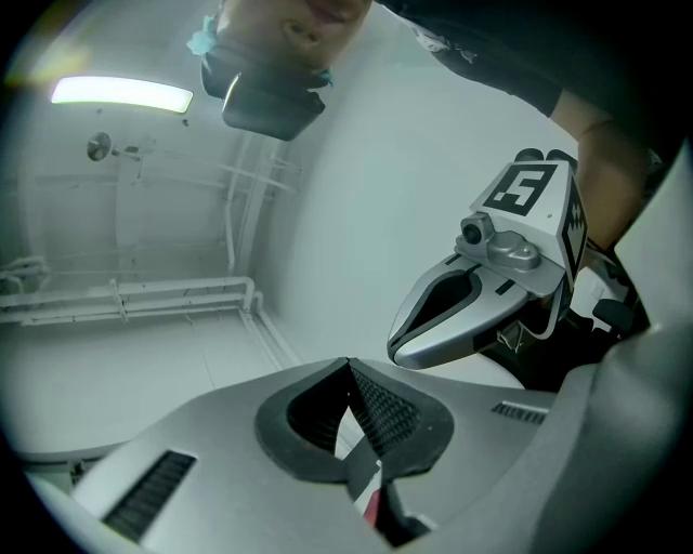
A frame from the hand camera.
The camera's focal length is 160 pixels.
Estimate the camera's range to point x=468, y=172. Tell me briefly. Somewhere near 2.5 feet.
Need to know if point x=214, y=241 is further from the camera than point x=478, y=325. Reply YES or NO. YES
Where along the depth axis is point x=246, y=353, counting from the camera? Tell me briefly. Roughly 4.3 feet.
Camera-to-point x=220, y=183 range? Tell me briefly. 4.9 feet from the camera.
Okay, point x=291, y=322 versus point x=370, y=272: which one's closer to the camera? Tell me briefly. That would be point x=370, y=272.
